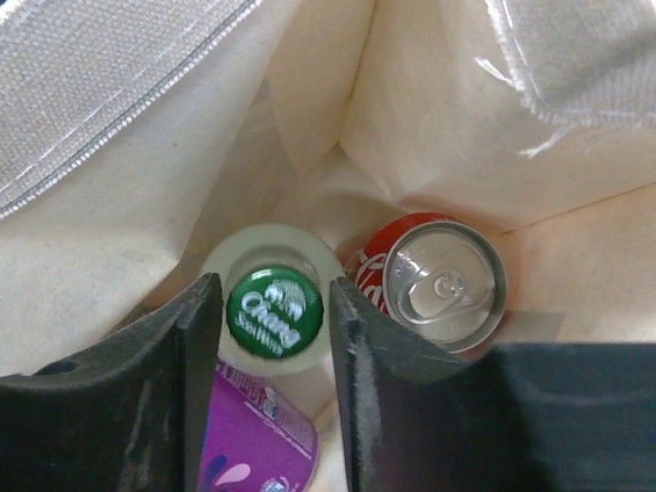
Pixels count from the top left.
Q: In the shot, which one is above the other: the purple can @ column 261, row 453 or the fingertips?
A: In the shot, the fingertips are above the purple can @ column 261, row 453.
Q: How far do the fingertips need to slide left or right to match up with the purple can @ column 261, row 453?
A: 1.2 cm to the left, roughly.
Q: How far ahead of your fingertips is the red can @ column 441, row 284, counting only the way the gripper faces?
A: About 1.9 cm.
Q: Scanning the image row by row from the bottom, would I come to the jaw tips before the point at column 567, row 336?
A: No.
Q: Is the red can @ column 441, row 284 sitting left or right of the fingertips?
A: Easy: right.
